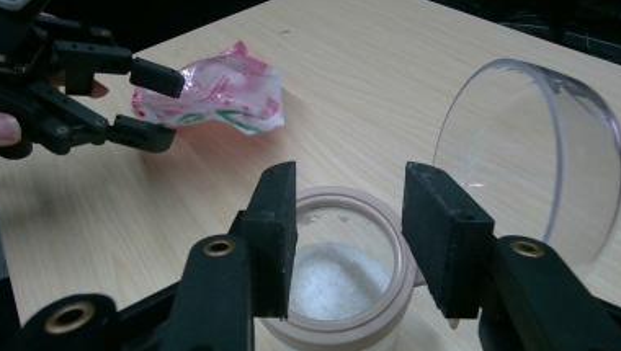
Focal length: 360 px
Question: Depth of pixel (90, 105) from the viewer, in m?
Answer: It's 0.413 meters away.

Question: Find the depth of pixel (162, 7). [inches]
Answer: I'd estimate 27.2 inches.

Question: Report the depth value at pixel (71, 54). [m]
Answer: It's 0.250 meters away.

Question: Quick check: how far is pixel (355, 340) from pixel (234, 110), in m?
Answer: Best guess: 0.239 meters.

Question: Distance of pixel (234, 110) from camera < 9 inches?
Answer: no

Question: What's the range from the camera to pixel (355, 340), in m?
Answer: 0.138 meters or so.

